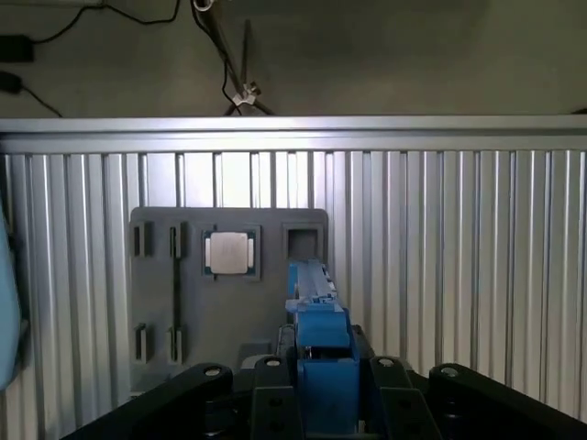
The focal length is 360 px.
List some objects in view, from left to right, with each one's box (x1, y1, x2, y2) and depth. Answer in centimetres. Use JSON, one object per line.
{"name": "gray plastic tray", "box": [129, 207, 327, 393], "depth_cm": 38.0}
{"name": "black tripod stand", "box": [199, 5, 274, 116], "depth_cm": 82.2}
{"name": "light blue object", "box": [286, 260, 360, 434], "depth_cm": 11.5}

